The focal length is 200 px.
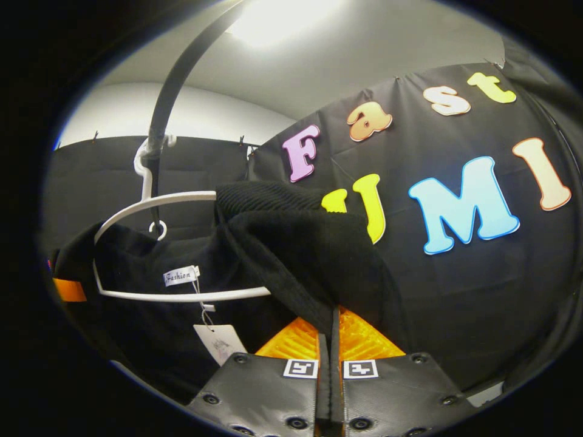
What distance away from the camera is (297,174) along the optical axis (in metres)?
1.05

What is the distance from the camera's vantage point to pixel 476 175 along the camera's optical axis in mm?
403

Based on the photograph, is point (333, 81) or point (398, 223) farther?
point (333, 81)

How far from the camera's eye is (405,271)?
0.57 m

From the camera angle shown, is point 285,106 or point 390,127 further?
point 285,106

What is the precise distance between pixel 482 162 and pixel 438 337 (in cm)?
70.5

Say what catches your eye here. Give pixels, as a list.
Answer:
- white hanger [154, 201]

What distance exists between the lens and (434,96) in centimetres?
51.0

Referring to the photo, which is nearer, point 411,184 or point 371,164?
point 411,184

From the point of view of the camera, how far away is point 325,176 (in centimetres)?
90.9

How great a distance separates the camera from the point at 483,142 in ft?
1.23

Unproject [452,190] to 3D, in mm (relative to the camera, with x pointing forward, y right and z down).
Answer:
(479, 523, -114)

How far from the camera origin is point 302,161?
1036 mm

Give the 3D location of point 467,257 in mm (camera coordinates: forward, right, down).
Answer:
(408, 533, 139)

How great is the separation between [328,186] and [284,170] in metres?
0.35

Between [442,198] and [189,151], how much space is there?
147.5 cm

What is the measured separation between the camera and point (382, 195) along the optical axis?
0.69 m

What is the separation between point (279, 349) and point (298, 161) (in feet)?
3.51
